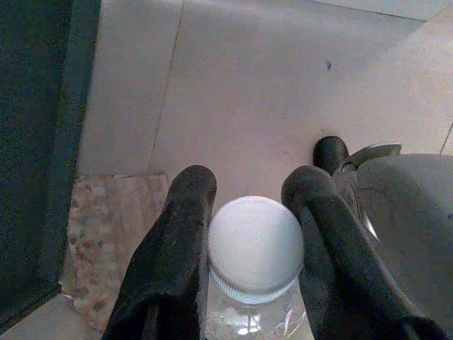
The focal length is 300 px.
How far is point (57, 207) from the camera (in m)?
0.698
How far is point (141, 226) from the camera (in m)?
0.679
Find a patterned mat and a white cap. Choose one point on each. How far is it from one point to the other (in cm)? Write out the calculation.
Patterned mat: at (106, 233), depth ≈ 69.6 cm
White cap: at (255, 248), depth ≈ 7.8 cm
Difference in the image plane ≈ 31.3 cm
Depth difference = 69.6 − 7.8 = 61.8 cm
Total distance = √(difference in the image plane² + depth difference²) = √(31.3² + 61.8²) = 69.3 cm
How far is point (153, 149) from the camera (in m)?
0.665
